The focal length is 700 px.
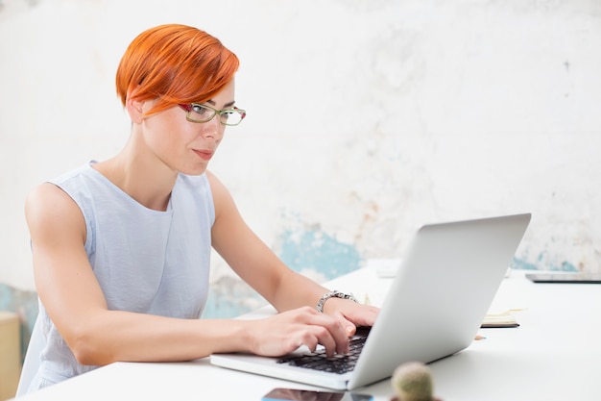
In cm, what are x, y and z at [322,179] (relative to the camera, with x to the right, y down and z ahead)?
(9, -9, 296)

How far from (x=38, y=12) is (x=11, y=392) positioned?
1729mm

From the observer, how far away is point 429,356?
972 mm

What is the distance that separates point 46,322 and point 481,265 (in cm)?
88

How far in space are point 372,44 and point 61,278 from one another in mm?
2021

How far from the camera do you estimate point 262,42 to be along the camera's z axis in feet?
9.74

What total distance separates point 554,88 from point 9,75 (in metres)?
2.36

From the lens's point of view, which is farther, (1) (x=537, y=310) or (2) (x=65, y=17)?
(2) (x=65, y=17)

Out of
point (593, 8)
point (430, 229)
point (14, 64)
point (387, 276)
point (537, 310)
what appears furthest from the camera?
point (14, 64)

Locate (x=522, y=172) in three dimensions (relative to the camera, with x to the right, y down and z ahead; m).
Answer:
(0.88, -0.11, 2.79)

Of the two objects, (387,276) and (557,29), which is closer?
(387,276)

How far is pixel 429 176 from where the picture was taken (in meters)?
2.86

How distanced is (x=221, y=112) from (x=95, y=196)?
0.30m

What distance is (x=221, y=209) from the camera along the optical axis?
167 cm

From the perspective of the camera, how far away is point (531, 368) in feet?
3.18

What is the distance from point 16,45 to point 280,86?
1241mm

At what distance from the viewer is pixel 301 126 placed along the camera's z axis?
9.71 feet

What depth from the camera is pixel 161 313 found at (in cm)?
149

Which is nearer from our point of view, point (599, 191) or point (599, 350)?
point (599, 350)

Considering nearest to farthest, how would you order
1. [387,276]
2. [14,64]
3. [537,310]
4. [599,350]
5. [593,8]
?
1. [599,350]
2. [537,310]
3. [387,276]
4. [593,8]
5. [14,64]

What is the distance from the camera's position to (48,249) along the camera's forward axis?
119cm

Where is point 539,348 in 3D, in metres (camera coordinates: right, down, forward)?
(0.37, 0.23, 1.10)

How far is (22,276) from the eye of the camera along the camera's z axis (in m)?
3.22
